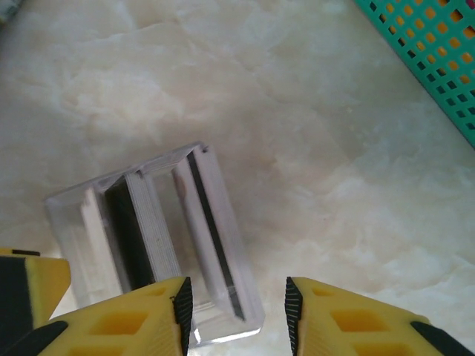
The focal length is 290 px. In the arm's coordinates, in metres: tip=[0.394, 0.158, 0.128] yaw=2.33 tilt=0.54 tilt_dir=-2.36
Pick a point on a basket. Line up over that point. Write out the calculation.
Basket: pixel (438, 59)
Spot straight below the gripper: (240, 264)
Error right in the image: about 0.125 m
Error up in the image: about 0.119 m
Image right, in the arm's axes = (cos(yaw), sin(yaw)) = (cos(2.33), sin(2.33)) = (-0.688, 0.725)
Image up, in the arm's axes = (-sin(yaw), cos(yaw)) = (-0.725, -0.688)
Move = error right * image right + error up * image up = 0.125 * (-0.688, 0.725) + 0.119 * (-0.725, -0.688) = (-0.172, 0.009) m
Goal = tip + move = (0.394, 0.158) + (-0.172, 0.009) = (0.222, 0.167) m
Distance to move = sqrt((-0.172)^2 + 0.009^2) = 0.172 m
Lined up before moving (within 0.02 m)? 0.172 >= 0.02, so no
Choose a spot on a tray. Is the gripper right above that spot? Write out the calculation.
Tray: pixel (78, 222)
Spot straight below the gripper: (240, 264)
Error right in the image: about -0.118 m
Error up in the image: about 0.017 m
Image right, in the arm's axes = (cos(yaw), sin(yaw)) = (cos(2.33), sin(2.33)) = (-0.688, 0.725)
Image up, in the arm's axes = (-sin(yaw), cos(yaw)) = (-0.725, -0.688)
Move = error right * image right + error up * image up = -0.118 * (-0.688, 0.725) + 0.017 * (-0.725, -0.688) = (0.069, -0.097) m
Goal = tip + move = (0.394, 0.158) + (0.069, -0.097) = (0.463, 0.061) m
Distance to move = sqrt(0.069^2 + (-0.097)^2) = 0.119 m
Lined up (within 0.02 m)? 0.119 >= 0.02, so no
